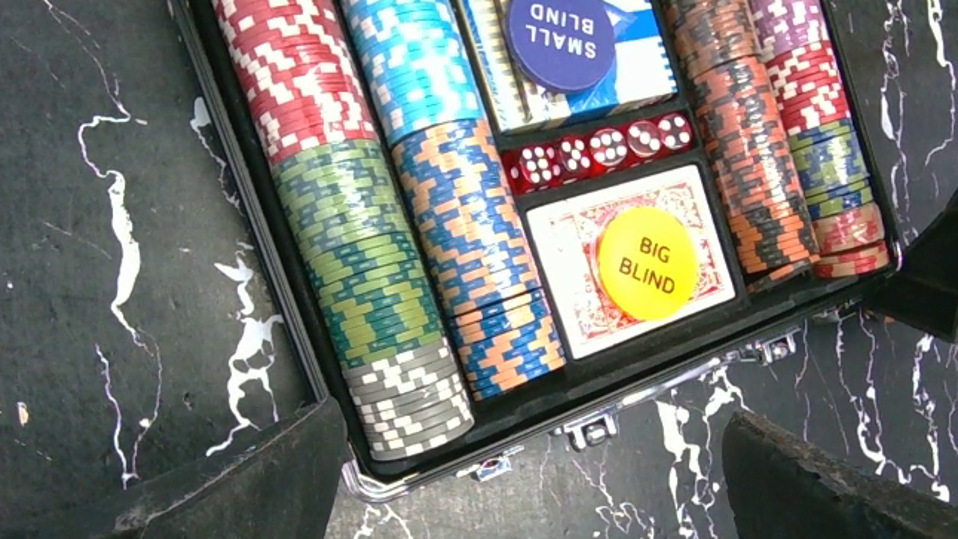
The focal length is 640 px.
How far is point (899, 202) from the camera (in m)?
0.391
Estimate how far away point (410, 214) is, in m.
0.241
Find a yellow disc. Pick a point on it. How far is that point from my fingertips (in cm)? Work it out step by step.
Where the fingertips would meet: at (527, 421), depth: about 14.9 cm
Yellow disc: at (648, 253), depth: about 27.4 cm
Ahead = object depth - fingertip depth = 27.4 - 14.9 = 12.5 cm
Right of the fingertips: about 4.9 cm
Down from the fingertips: about -5.7 cm
Distance = sqrt(ahead^2 + right^2 + down^2) = sqrt(12.5^2 + 4.9^2 + (-5.7)^2) = 14.6 cm
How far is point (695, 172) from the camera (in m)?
0.297
